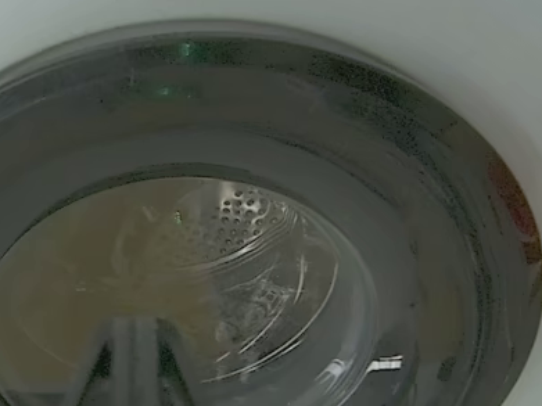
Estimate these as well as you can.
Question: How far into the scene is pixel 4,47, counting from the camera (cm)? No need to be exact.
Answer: about 38 cm

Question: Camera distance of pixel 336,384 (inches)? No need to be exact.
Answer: about 23 in

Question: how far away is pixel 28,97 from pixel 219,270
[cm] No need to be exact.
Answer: about 25 cm

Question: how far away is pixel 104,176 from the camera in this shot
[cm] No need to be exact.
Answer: about 40 cm

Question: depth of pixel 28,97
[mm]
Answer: about 346 mm

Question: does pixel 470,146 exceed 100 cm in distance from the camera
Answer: no

